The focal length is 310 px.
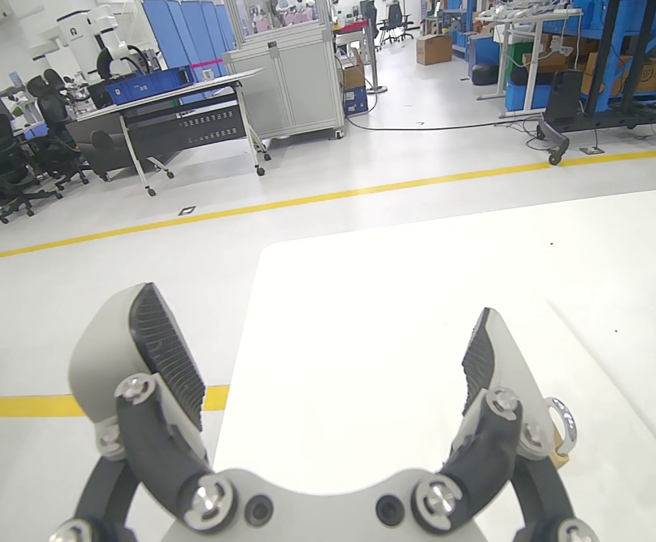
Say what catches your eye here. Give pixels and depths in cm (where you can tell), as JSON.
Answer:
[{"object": "padlock", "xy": [567, 418]}, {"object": "thin white sheet", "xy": [642, 408], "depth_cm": 23.8}]

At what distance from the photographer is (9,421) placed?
118.0 cm

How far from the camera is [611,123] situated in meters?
1.993

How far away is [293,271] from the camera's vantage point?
1.494ft

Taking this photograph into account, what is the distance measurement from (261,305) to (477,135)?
8.913 feet

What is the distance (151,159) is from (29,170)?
79.37 inches

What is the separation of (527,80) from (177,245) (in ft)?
10.114

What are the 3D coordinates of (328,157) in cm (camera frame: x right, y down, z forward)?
(0.3, -95.8, 272.3)

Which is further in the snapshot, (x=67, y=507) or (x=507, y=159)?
(x=507, y=159)

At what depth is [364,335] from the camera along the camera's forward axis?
349 mm

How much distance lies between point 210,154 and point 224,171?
27.00 inches

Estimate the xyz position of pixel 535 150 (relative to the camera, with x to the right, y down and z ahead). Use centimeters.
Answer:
(143.9, -83.6, 215.4)

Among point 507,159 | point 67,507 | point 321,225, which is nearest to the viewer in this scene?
point 67,507

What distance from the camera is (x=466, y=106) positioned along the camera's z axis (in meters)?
3.115

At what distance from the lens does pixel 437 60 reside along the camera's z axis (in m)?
5.188

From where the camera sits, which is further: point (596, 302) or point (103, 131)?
point (103, 131)

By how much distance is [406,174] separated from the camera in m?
2.235

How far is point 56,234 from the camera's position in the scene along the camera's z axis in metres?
2.604
